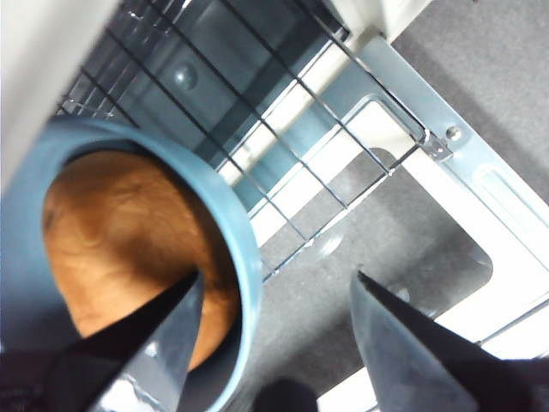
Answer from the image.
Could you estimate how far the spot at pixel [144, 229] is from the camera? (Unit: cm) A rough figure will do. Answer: 13
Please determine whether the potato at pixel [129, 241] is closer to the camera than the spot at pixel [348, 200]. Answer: Yep
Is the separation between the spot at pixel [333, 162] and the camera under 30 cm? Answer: Yep
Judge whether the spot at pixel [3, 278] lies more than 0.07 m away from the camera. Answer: Yep
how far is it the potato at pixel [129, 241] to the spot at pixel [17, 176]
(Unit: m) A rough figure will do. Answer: 0.05
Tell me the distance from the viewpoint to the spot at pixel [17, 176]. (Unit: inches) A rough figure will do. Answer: 6
